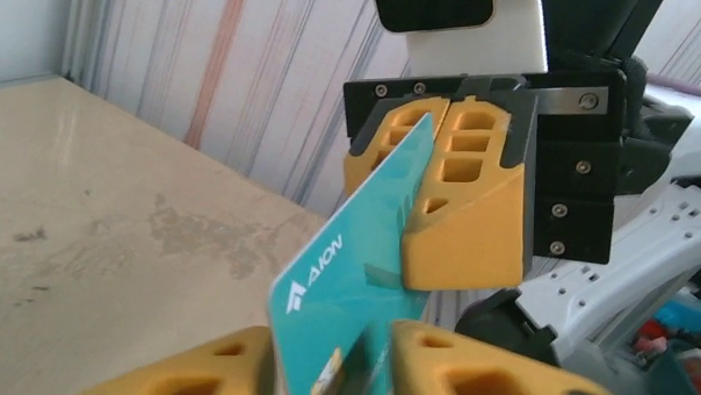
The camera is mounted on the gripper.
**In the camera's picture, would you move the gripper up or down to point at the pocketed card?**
Up.

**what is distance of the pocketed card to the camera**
8cm.

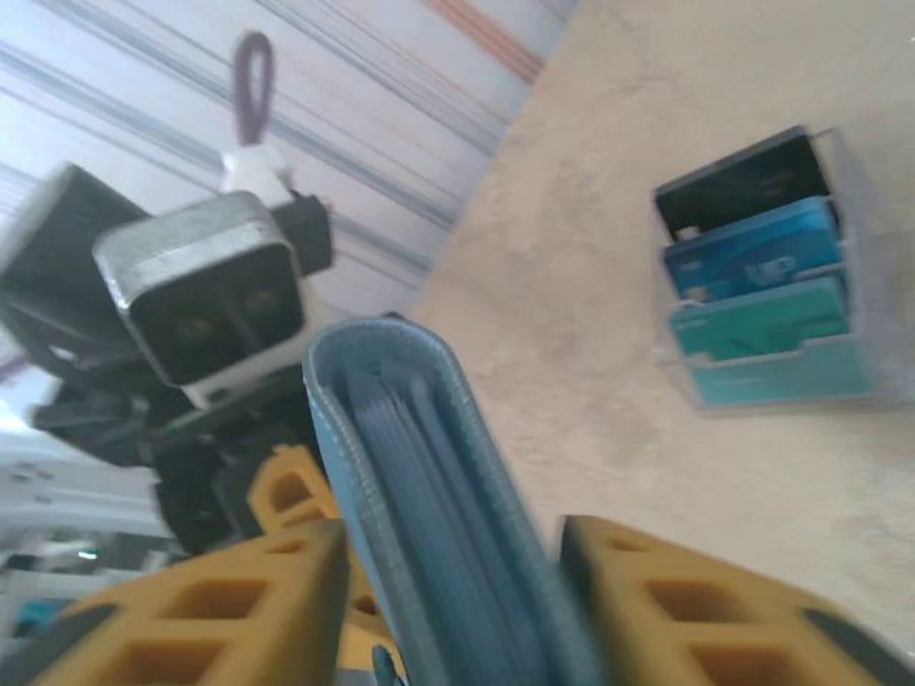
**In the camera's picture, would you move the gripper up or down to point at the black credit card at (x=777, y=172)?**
Up.

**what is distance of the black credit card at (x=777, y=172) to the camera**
28cm.

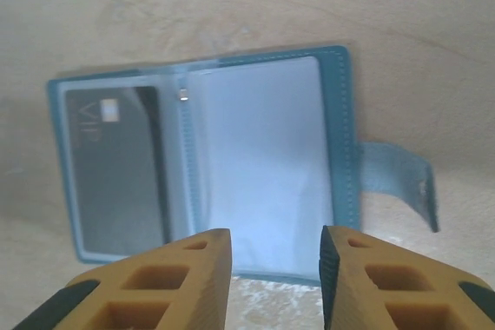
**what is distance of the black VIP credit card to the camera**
17cm.

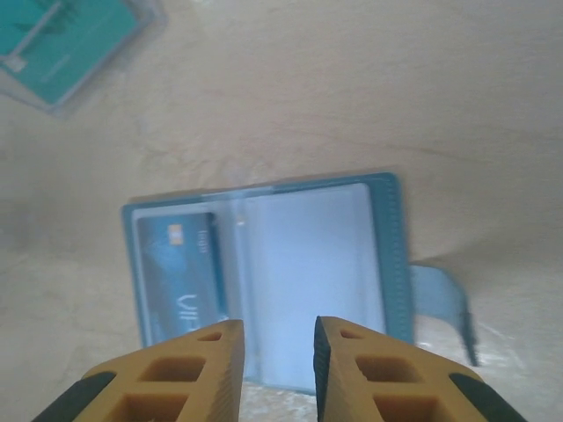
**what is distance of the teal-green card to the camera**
19cm.

